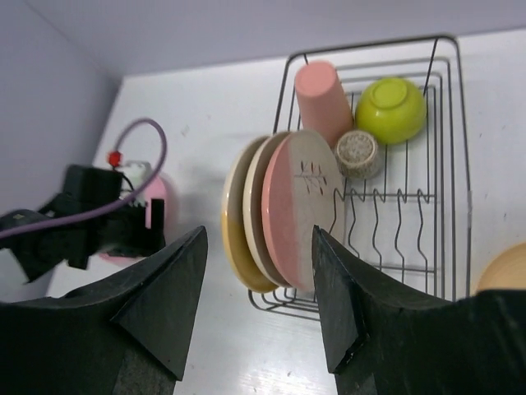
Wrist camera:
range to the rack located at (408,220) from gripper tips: 39.7 centimeters
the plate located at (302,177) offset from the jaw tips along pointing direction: 20.5 centimeters
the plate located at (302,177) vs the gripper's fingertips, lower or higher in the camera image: higher
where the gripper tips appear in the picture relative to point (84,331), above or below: above
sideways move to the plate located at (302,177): right: 4.5 centimeters
